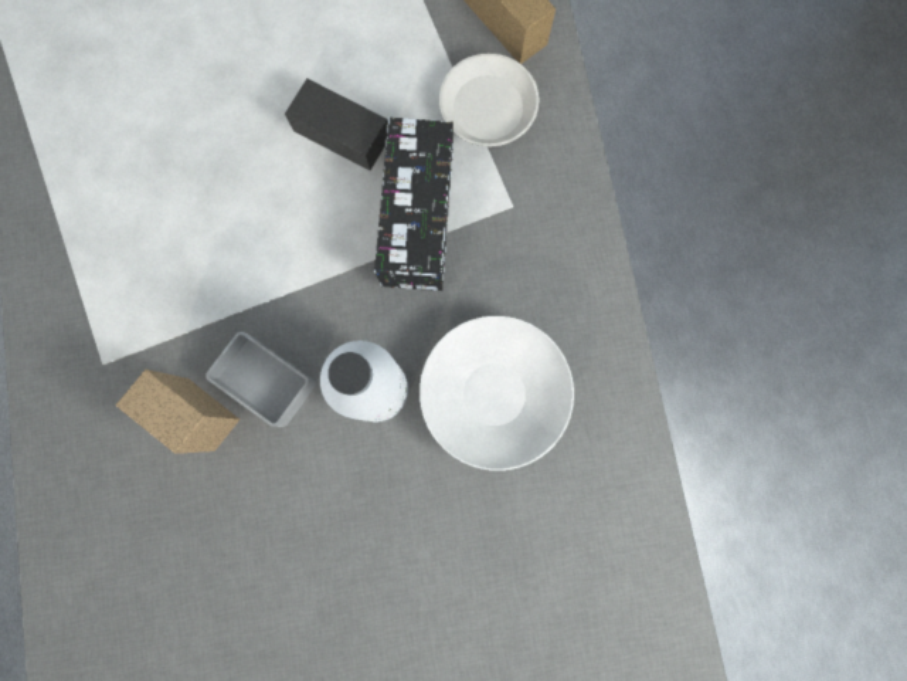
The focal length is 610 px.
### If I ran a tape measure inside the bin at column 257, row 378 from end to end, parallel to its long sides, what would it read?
7.6 centimetres

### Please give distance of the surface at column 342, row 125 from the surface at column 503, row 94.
16.6 centimetres

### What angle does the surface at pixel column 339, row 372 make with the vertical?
90 degrees

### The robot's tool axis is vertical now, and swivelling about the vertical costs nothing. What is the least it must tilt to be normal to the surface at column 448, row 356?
41 degrees

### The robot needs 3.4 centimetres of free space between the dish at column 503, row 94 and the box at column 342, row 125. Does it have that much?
yes

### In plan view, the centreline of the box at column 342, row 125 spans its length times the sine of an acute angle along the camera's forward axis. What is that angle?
28 degrees

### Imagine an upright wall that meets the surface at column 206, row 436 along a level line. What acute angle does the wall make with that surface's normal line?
90 degrees

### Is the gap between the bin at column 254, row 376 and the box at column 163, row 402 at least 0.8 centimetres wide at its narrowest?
yes

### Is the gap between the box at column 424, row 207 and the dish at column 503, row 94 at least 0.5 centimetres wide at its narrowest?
yes

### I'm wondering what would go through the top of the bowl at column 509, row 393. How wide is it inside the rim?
13.3 centimetres

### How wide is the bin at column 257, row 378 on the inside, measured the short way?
4.8 centimetres

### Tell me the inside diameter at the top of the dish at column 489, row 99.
9.3 centimetres

